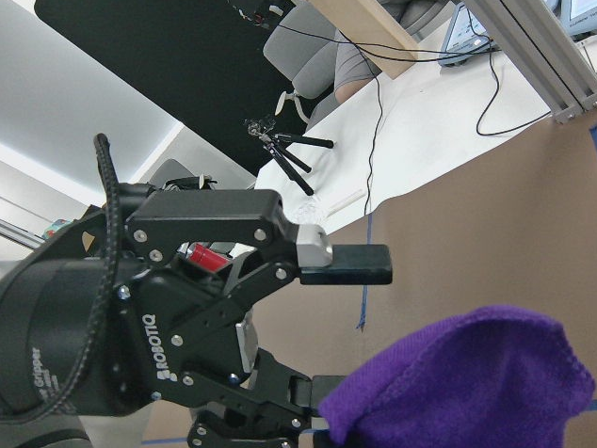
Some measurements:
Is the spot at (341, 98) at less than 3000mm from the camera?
Yes.
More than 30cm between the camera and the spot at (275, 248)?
No.
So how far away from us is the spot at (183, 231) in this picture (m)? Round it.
The camera is 0.18m from the spot at (183, 231).
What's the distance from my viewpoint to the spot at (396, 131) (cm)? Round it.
I'd say 115cm.
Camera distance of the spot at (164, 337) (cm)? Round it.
I'd estimate 20cm.
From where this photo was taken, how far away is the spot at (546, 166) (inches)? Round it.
I'd say 24in.
